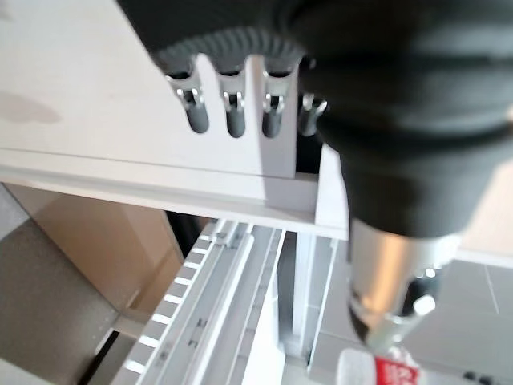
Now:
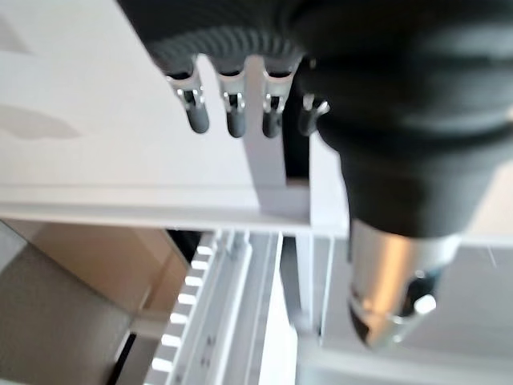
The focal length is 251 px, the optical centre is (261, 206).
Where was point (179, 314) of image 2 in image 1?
[173, 295]
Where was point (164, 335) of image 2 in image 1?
[154, 315]
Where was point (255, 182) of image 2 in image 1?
[265, 173]
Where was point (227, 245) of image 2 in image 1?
[227, 239]
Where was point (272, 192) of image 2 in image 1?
[280, 185]
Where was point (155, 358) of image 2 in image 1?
[142, 336]
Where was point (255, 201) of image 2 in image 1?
[261, 194]
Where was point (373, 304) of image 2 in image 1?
on the gripper
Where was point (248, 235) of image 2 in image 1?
[250, 228]
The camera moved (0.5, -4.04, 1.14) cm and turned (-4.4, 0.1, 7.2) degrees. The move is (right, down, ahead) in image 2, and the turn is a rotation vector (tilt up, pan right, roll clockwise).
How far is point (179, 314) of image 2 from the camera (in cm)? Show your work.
In image 1: (173, 295)
Lens distortion: small
With the camera's turn undone = (173, 295) rotated by (4.4, -0.1, -7.2) degrees = (185, 284)
Parallax in y = 284 − 314 = -30 px
Pixels from centre = 284 − 206 = 78 px
Depth = (focal length × move down − pixels from centre × move ahead) / parallax = (251 × (-4.04) − 78 × 1.14) / (-30) = (-1014.04 − 88.92) / (-30) = -1102.96 / (-30) = 36.8 cm
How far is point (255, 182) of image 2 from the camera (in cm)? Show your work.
In image 1: (265, 173)
Lens distortion: small
With the camera's turn undone = (265, 173) rotated by (4.4, -0.1, -7.2) degrees = (259, 153)
Parallax in y = 153 − 182 = -29 px
Pixels from centre = 153 − 206 = -53 px
Depth = (focal length × move down − pixels from centre × move ahead) / parallax = (251 × (-4.04) − (-53) × 1.14) / (-29) = (-1014.04 − (-60.42)) / (-29) = -953.62 / (-29) = 32.9 cm
